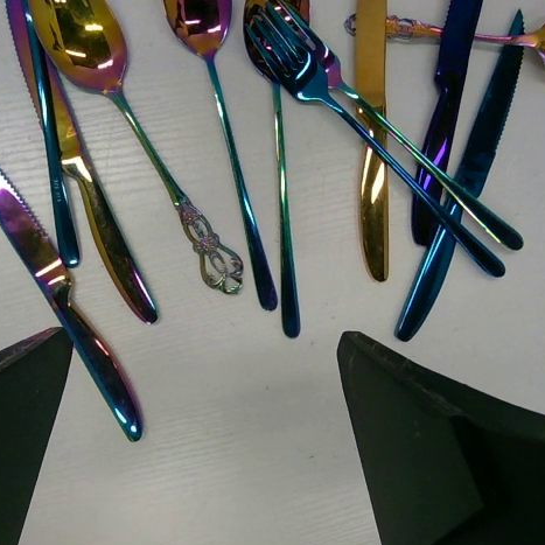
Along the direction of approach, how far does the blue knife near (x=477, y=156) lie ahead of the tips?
Around 16.0 centimeters forward.
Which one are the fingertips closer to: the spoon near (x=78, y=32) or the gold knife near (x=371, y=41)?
It would be the spoon.
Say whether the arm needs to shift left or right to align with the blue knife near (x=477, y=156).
Right, no doubt.
